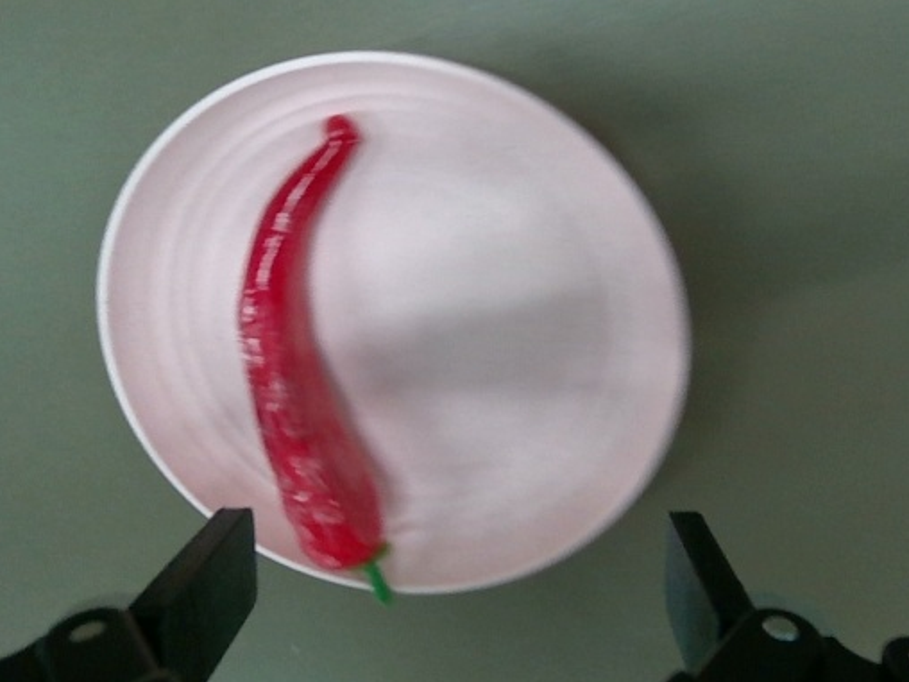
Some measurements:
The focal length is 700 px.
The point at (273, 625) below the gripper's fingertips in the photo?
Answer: Yes
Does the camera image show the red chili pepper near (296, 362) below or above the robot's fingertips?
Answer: Above
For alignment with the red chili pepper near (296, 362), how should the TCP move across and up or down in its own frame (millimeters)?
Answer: Left 62 millimeters; up 21 millimeters
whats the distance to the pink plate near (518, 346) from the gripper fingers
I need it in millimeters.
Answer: 91 millimeters
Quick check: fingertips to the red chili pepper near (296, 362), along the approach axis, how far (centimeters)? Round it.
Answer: 8 centimeters
